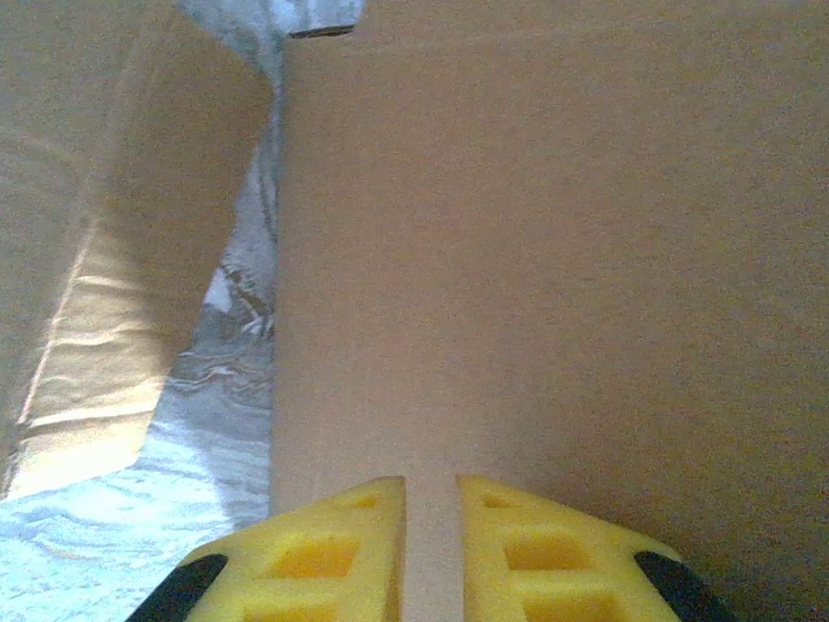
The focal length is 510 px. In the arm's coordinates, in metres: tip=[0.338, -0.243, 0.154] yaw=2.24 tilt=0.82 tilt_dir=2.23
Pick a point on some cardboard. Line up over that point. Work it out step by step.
Cardboard: at (134, 117)
Where the gripper would land: (144, 296)
Error right in the picture ≈ 0.010 m
Error up in the picture ≈ 0.058 m
Picture right, in the arm's axes = (cos(yaw), sin(yaw)) = (cos(2.24), sin(2.24)) = (-0.620, 0.784)
Picture up, in the arm's axes = (-sin(yaw), cos(yaw)) = (-0.784, -0.620)
Move = error right × picture right + error up × picture up = 0.010 × (-0.620, 0.784) + 0.058 × (-0.784, -0.620) = (-0.052, -0.028) m
Target = tip + move = (0.338, -0.243) + (-0.052, -0.028) = (0.286, -0.271) m
Distance to move = √((-0.052)² + (-0.028)²) = 0.059 m
Lined up already (within 0.02 m)? 0.059 ≥ 0.02, so no
